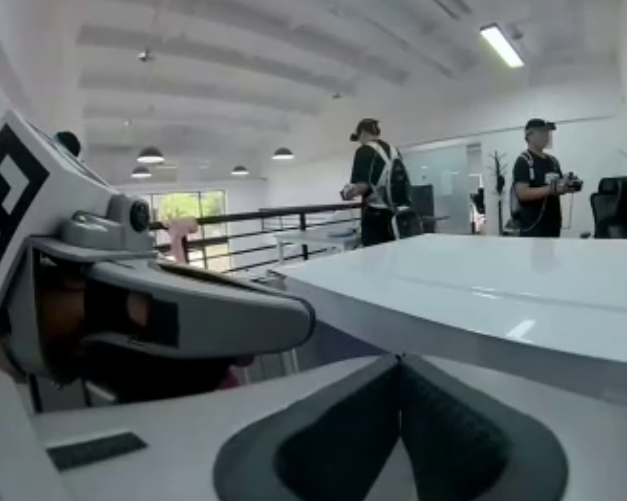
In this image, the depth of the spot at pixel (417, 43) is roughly 129.0 inches.
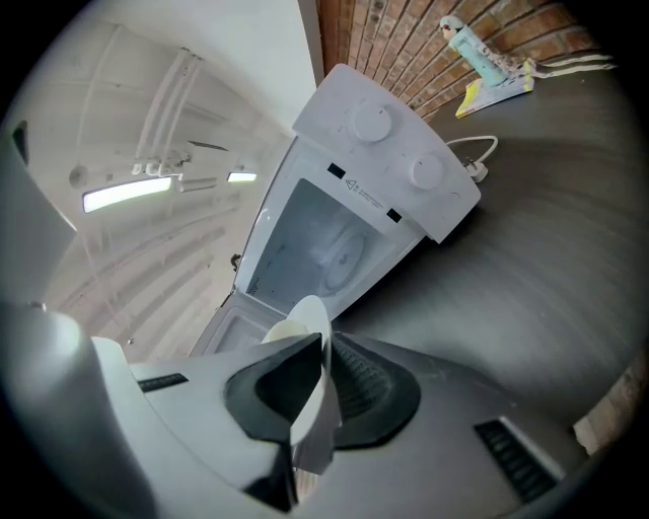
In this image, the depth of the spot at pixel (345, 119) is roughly 4.9 inches.
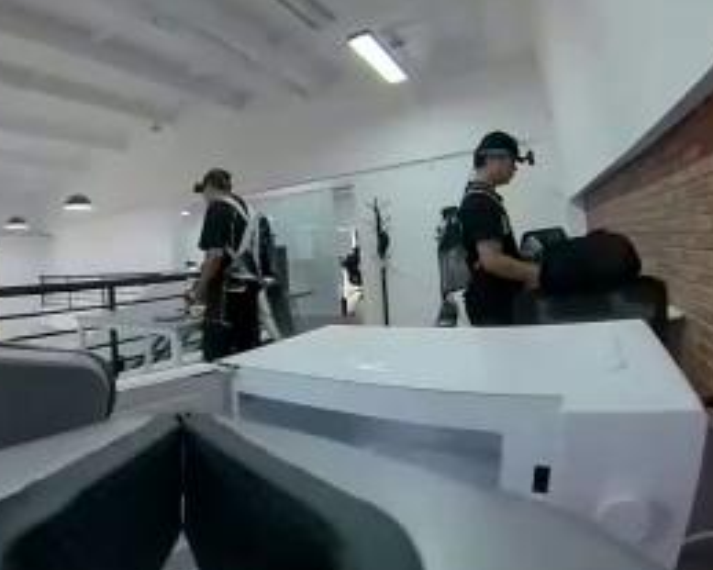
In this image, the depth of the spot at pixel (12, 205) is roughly 161.1 inches.
